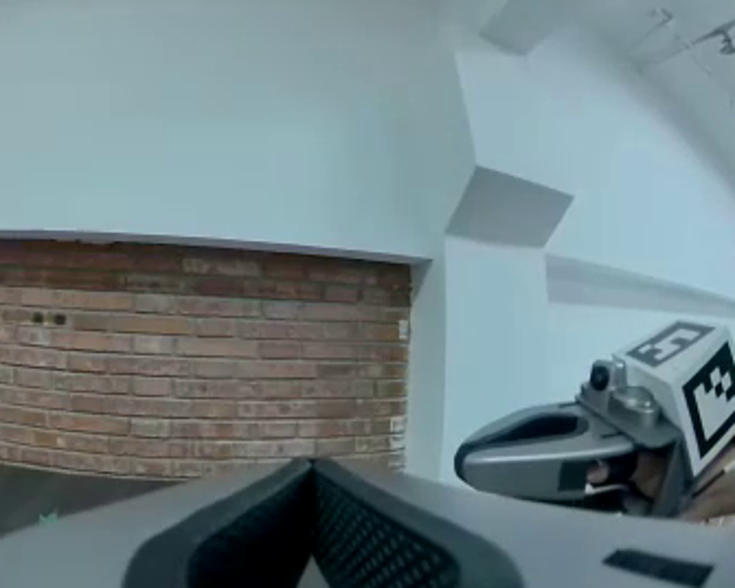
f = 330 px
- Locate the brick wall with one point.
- column 62, row 371
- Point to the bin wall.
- I can't tell, because I don't see any bin wall.
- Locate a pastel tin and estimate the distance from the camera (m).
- I don't see any pastel tin in this image.
